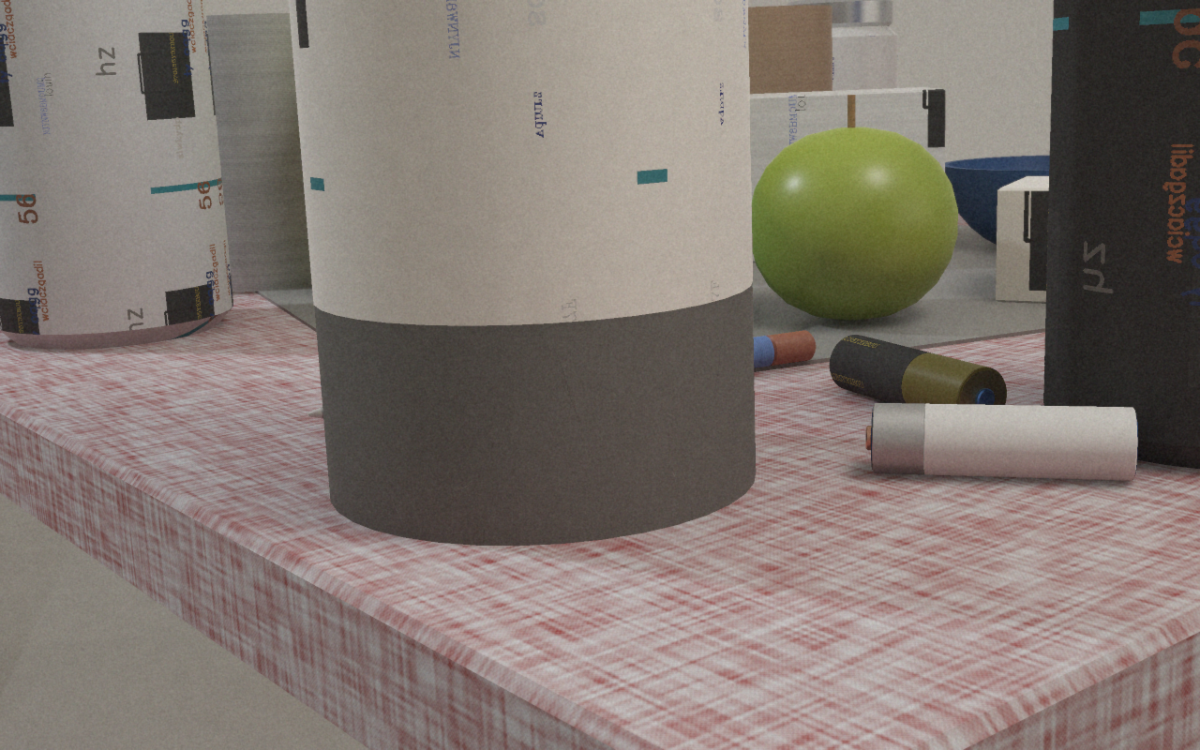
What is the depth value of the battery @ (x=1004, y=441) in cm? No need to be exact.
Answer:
28 centimetres
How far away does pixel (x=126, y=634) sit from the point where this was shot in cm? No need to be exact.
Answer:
226 centimetres
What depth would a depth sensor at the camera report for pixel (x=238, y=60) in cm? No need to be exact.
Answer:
55 centimetres
